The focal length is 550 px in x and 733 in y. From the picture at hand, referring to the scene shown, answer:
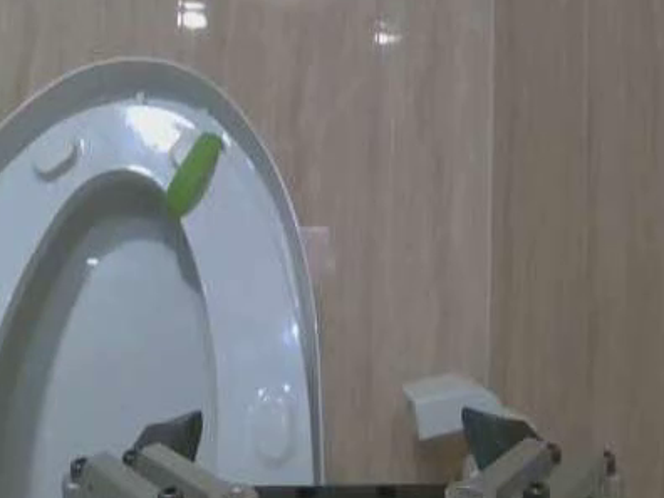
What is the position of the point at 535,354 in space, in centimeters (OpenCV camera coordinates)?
(26.0, 10.2, 69.4)

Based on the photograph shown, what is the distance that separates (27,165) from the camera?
0.502m

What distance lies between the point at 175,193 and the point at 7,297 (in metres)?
0.161

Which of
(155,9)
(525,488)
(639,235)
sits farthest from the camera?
(155,9)

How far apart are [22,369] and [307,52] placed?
1.706 feet

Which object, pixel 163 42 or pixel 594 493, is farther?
pixel 163 42

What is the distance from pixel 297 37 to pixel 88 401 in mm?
502

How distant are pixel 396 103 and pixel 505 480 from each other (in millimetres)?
722

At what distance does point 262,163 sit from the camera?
527 millimetres

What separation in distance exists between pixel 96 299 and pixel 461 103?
57.3 cm

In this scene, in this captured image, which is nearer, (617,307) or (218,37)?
(617,307)

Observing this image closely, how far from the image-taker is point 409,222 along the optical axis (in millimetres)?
826

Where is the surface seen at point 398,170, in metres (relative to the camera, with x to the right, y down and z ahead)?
(0.101, -0.088, 0.829)

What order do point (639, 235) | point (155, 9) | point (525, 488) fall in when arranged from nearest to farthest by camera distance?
1. point (525, 488)
2. point (639, 235)
3. point (155, 9)

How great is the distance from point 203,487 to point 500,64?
0.787m

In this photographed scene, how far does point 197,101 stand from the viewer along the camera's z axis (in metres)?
0.550

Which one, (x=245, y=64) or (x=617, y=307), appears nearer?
(x=617, y=307)

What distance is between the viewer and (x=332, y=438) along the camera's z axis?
790 mm

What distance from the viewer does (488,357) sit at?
0.821m

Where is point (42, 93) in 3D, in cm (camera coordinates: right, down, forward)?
(-29.1, -11.7, 53.6)

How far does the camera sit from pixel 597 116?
579 millimetres

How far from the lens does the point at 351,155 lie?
825mm

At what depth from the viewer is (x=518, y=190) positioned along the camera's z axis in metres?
0.760
